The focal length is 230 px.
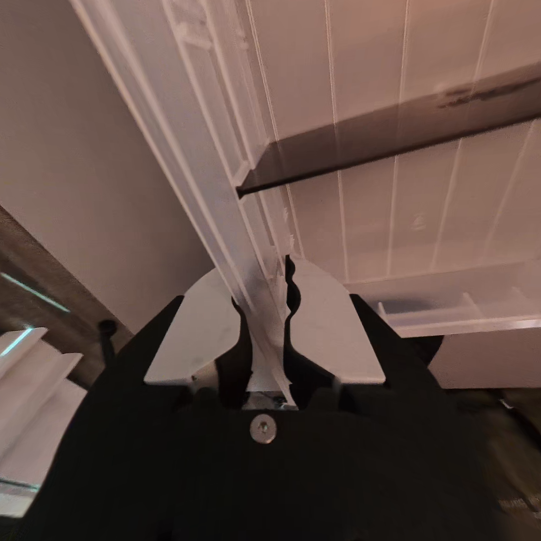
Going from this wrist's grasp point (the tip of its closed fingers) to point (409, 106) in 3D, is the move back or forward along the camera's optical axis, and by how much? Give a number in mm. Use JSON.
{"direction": "back", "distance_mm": 29}

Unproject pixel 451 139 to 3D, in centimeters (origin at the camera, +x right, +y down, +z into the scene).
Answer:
(5.9, -4.3, 7.4)

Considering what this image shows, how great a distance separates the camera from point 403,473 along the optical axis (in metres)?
0.04

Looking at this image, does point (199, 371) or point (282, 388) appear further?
point (282, 388)

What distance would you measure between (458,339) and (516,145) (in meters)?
0.20

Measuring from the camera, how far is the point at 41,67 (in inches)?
4.93

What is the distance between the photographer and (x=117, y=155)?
0.502 ft

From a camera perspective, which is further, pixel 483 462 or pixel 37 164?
pixel 483 462

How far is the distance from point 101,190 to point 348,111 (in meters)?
0.18

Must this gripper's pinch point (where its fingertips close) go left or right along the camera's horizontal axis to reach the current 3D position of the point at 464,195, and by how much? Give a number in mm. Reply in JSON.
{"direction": "right", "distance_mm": 130}

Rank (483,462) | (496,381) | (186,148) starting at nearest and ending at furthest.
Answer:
(186,148)
(496,381)
(483,462)

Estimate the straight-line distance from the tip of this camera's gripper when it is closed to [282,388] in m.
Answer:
0.09

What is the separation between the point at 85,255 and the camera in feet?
0.70

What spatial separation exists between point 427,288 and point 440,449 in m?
0.17

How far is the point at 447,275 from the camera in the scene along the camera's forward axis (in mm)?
189

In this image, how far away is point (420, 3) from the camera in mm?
101

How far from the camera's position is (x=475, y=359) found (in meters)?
0.27

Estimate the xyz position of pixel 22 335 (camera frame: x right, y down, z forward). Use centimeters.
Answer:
(-182.0, 48.0, 166.9)

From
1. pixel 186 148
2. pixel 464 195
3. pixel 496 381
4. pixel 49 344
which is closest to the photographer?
pixel 186 148

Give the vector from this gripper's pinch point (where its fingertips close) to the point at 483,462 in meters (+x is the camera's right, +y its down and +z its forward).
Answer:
(0.316, 0.293, 0.192)

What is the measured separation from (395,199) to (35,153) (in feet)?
0.82

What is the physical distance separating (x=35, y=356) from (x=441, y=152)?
262.5 cm

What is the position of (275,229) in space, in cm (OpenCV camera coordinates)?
(0.3, -2.5, 13.8)

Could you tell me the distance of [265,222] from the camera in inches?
4.76

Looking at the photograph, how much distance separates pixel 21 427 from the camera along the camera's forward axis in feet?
5.07

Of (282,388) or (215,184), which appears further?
(282,388)

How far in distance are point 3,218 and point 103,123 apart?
157.0cm
